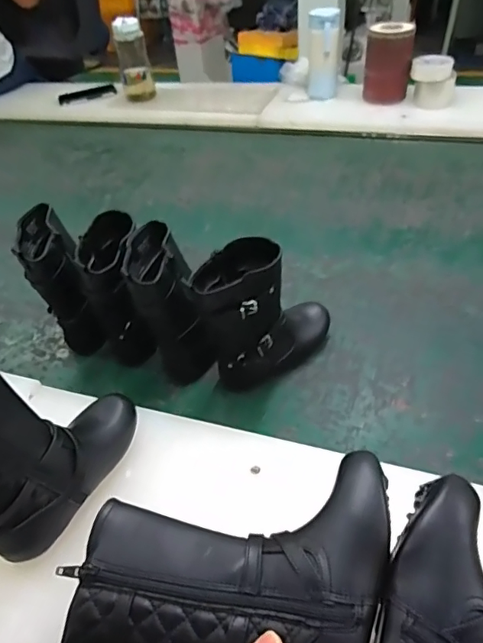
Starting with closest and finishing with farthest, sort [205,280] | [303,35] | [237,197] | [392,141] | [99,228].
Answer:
[205,280]
[99,228]
[237,197]
[392,141]
[303,35]

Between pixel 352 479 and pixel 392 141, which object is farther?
pixel 392 141

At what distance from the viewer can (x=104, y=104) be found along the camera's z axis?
4.397 ft

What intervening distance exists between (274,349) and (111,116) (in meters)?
1.01

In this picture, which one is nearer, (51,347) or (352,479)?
(352,479)

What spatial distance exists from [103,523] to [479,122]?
3.753 feet

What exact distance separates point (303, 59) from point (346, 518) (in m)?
1.25

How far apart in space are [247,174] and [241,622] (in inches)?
35.13

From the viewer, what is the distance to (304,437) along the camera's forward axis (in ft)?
1.77

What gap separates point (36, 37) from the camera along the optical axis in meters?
1.75

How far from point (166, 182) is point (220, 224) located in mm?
224

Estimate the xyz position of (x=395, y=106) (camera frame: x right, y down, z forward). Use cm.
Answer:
(36.8, -51.4, 114.7)

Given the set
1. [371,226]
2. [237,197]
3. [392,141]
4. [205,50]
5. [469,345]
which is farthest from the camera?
[205,50]

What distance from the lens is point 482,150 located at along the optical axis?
39.71 inches

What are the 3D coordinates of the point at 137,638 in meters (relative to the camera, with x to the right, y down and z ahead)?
(-0.065, 0.200, 0.303)

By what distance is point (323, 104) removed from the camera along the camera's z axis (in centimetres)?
120.1

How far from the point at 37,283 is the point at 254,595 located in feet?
1.38

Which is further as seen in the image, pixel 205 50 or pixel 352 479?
pixel 205 50

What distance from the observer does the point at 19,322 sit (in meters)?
0.74

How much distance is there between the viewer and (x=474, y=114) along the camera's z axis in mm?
1095

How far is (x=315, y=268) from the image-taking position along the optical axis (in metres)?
0.77

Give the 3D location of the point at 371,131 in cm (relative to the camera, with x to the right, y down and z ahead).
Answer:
(30.1, -44.1, 111.4)

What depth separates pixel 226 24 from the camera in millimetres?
1673
